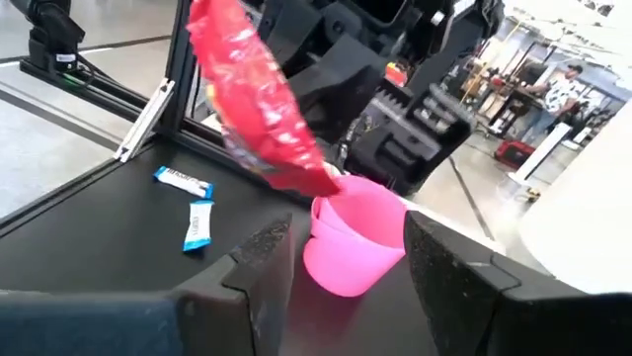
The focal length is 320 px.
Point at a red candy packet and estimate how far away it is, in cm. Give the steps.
Position in the image: (269, 138)
Edge pixels: (222, 118), (287, 86)
Apparent size = √((287 - 222)² + (118 - 86)²) = 72 px
Actual size ≈ 2.3 cm
Depth = focal length × actual size / apparent size = 320 × 2.3 / 72 = 10.2 cm
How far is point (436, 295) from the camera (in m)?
0.08
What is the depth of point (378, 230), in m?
0.49
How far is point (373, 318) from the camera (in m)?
0.43
